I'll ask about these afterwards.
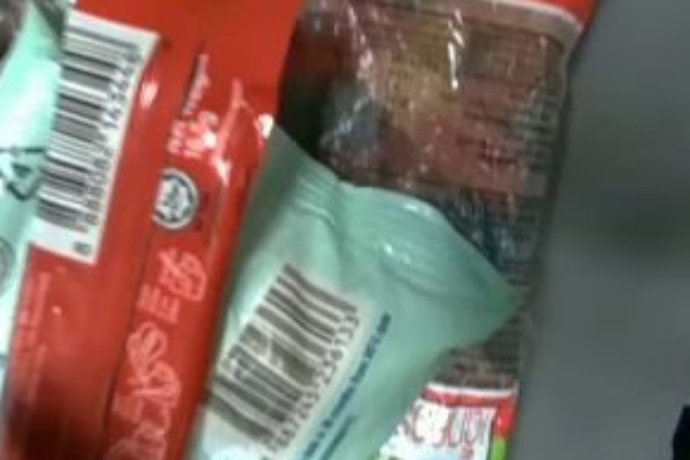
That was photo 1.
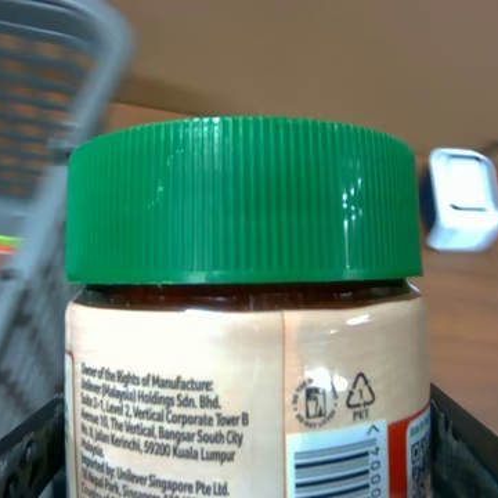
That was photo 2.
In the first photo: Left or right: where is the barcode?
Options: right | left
left
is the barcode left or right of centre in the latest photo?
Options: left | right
right
